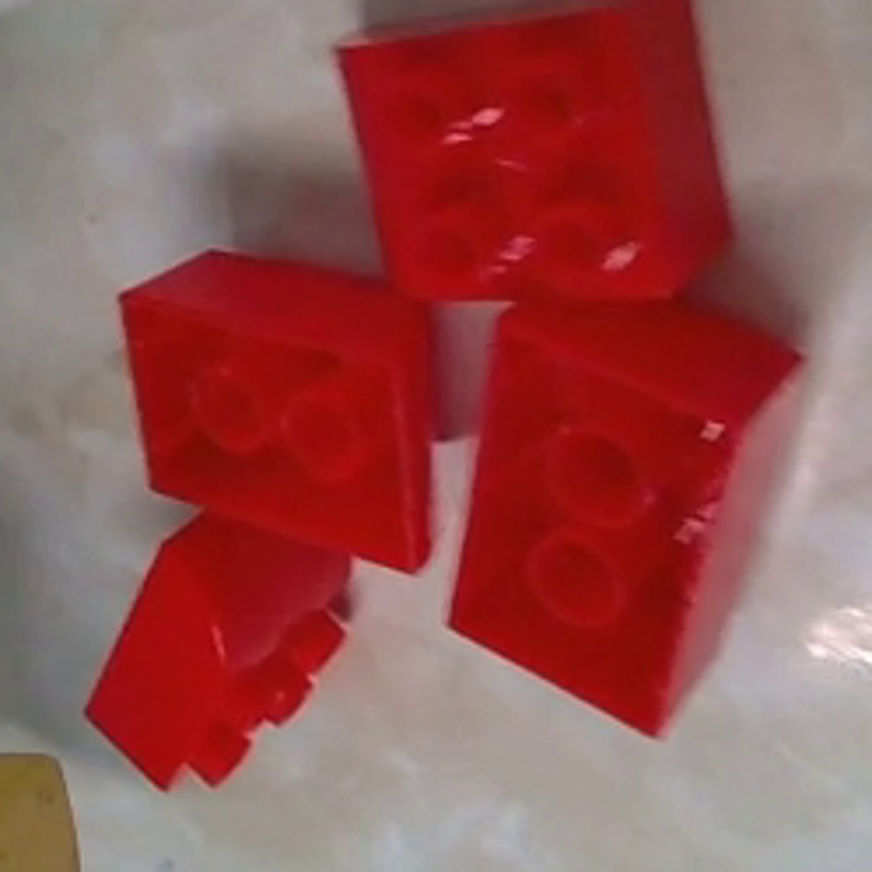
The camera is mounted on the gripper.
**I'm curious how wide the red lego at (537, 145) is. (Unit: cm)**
I'd estimate 4.1cm.

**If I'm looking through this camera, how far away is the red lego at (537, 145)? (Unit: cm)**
It's about 15.0cm away.

